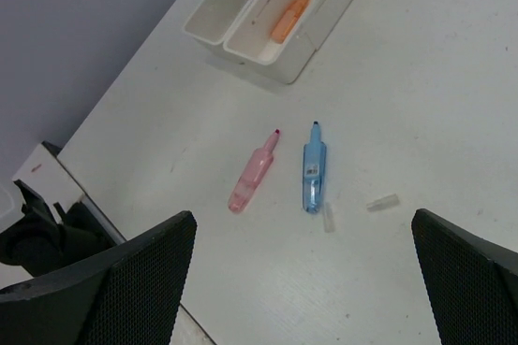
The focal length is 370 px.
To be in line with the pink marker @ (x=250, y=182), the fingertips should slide 6.8 cm left.
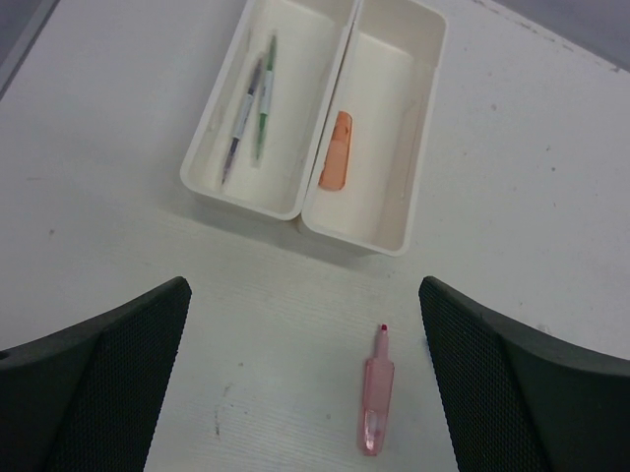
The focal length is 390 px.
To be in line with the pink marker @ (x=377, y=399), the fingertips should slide 6.0 cm right.
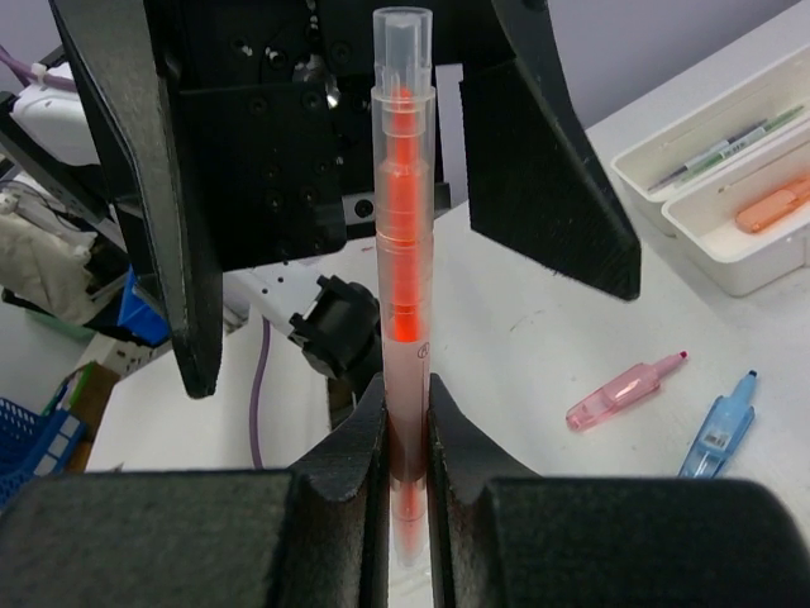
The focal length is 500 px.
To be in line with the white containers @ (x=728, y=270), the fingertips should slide 25.7 cm right.
